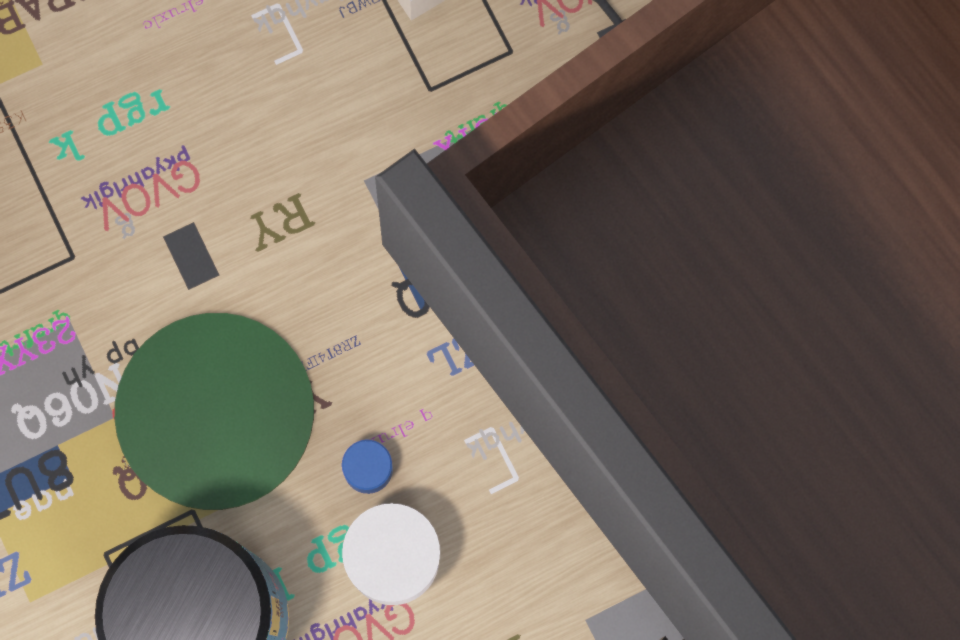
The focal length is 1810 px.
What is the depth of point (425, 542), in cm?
83.0
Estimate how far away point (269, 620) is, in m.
0.76
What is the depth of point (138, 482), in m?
0.88
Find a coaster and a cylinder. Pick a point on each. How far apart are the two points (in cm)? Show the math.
Coaster: pixel (214, 411), depth ≈ 88.0 cm
Cylinder: pixel (391, 554), depth ≈ 82.9 cm
Difference across the image ≈ 10.9 cm
Depth difference = 88.0 - 82.9 = 5.1 cm
Total distance = sqrt(difference across the image^2 + depth difference^2) = sqrt(10.9^2 + 5.1^2) = 12.0 cm
